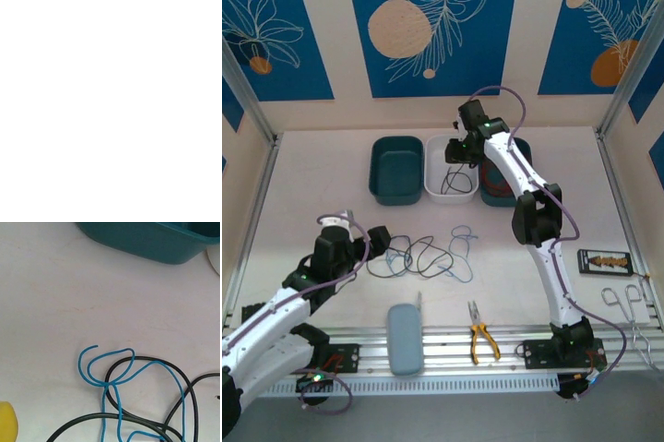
Measured from the camera, the table at x=9, y=300 is 0.217 meters away.
In the real scene, pixel x=47, y=375 and the table at x=9, y=300 are separated by 0.063 meters, point to point.
The distance from the camera to pixel x=203, y=416 exceeds that to pixel x=47, y=375 by 0.036 meters.
Relative to the camera, pixel x=29, y=396 sits at a depth of 0.200 meters.
Pixel x=83, y=396 has a depth from the camera of 0.213 meters.
Relative to the camera, pixel x=14, y=248 sits at a depth of 0.233 meters.
